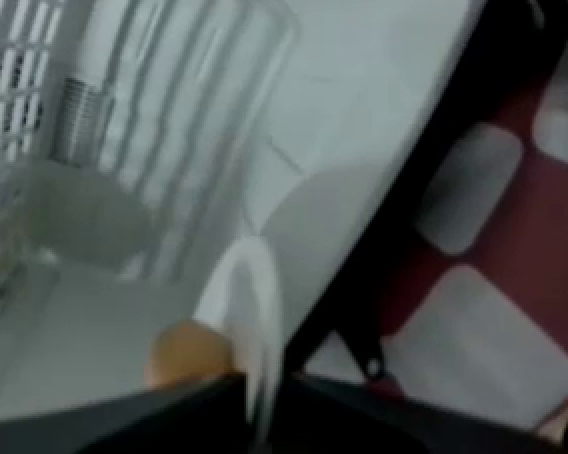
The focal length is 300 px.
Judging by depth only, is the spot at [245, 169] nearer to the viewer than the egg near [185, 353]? No.
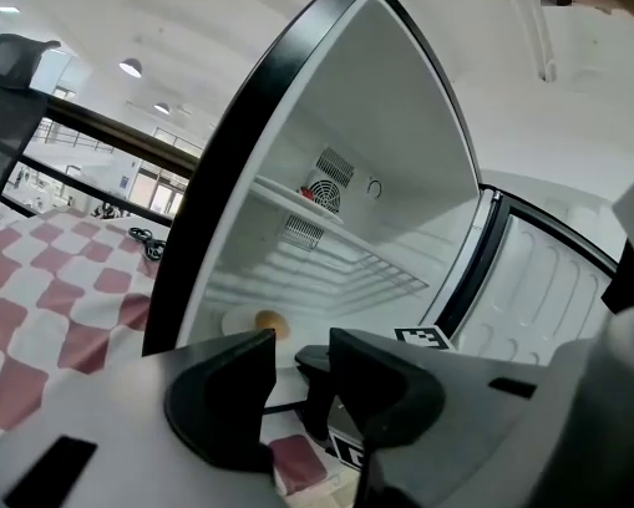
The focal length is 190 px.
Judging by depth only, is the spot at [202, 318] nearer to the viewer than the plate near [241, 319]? Yes.
